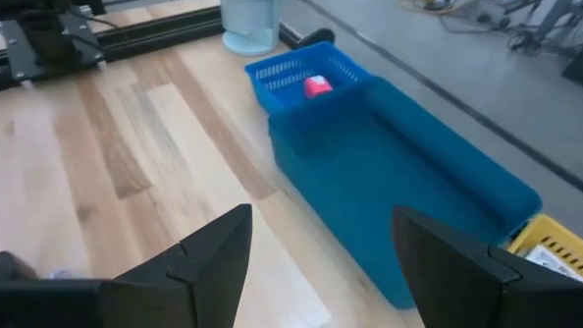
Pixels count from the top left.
(1) What is the distance between the camera and pixel (425,138)?
Solution: 41.2 centimetres
(2) What's the difference between how far pixel (59,149) is and how far pixel (511,208) is from the camera?
Solution: 6.5 centimetres
(3) Given pixel (383,175) and pixel (194,1), return the one farther from the camera.
Solution: Pixel (194,1)
(4) Compared with pixel (263,277), is pixel (538,119) closer to the camera? True or false?
Solution: False
(5) how far away is pixel (263,277) from pixel (194,1)
Solution: 62.0 centimetres
(6) Please compute the straight-line distance between pixel (425,138) and pixel (59,149).
Solution: 47.6 centimetres
(7) what is distance between pixel (511,208) and pixel (538,119)
Solution: 199.2 centimetres
